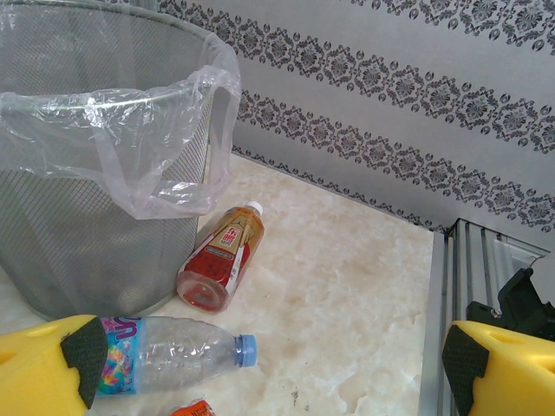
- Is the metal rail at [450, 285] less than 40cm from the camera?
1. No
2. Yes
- 1.
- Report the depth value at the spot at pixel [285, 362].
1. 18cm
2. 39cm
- 2.
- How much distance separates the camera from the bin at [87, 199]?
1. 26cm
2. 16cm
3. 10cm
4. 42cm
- 1.
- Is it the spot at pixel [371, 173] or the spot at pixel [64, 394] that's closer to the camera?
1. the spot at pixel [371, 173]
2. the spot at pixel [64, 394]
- 2.
